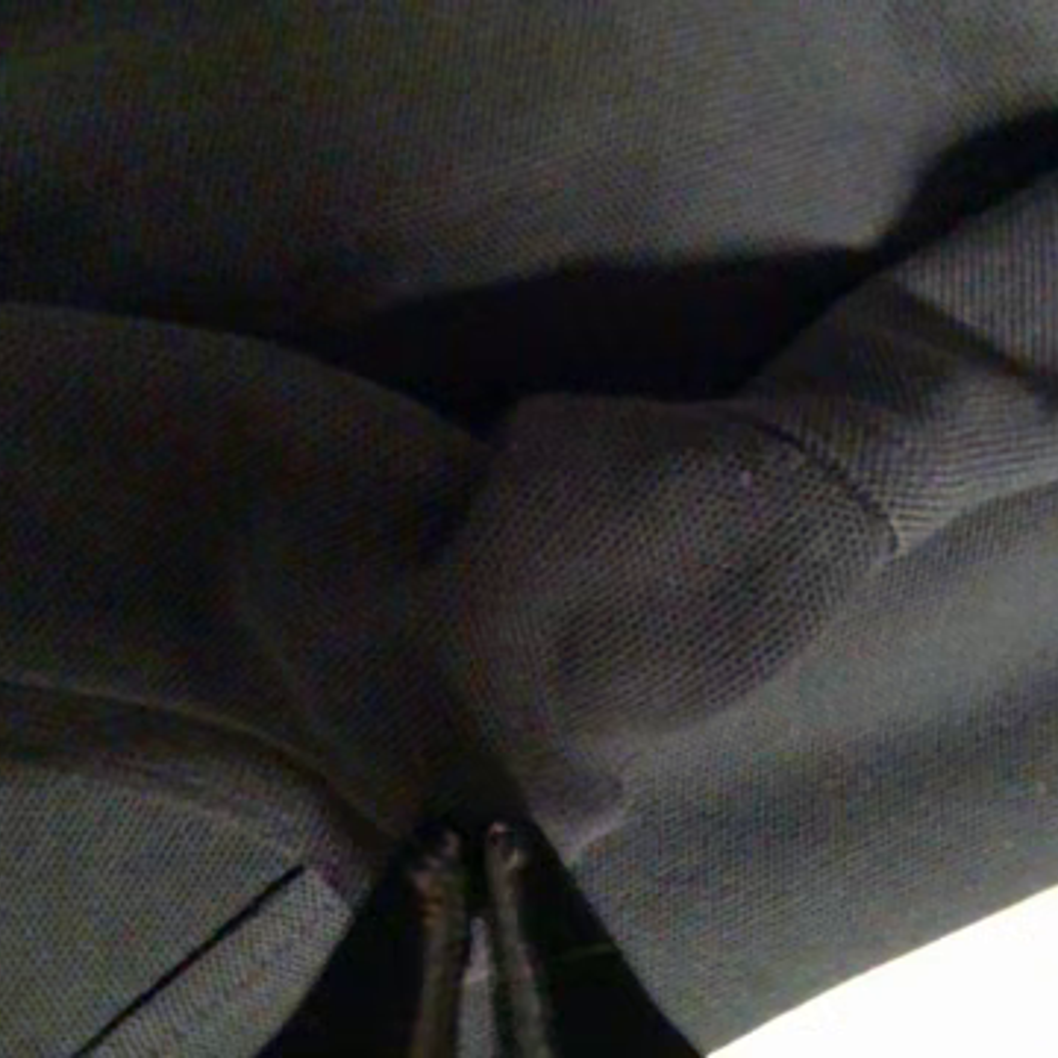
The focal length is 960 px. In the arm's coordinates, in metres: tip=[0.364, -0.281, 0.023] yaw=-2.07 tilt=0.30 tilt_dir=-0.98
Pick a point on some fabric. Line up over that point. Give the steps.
Fabric: at (283, 427)
Where the gripper would land: (460, 837)
Offset right in the picture ≈ -0.019 m
Offset up in the picture ≈ 0.042 m
Picture right, in the arm's axes = (cos(yaw), sin(yaw)) = (cos(-2.07), sin(-2.07)) = (-0.479, -0.878)
Picture up, in the arm's axes = (-sin(yaw), cos(yaw)) = (0.878, -0.479)
Move = offset right * picture right + offset up * picture up = -0.019 * (-0.479, -0.878) + 0.042 * (0.878, -0.479) = (0.046, -0.003) m
Goal = tip + move = (0.364, -0.281) + (0.046, -0.003) = (0.410, -0.284) m
Distance to move = sqrt(0.046^2 + (-0.003)^2) = 0.046 m
Already lined up (within 0.02 m)? 0.046 >= 0.02, so no
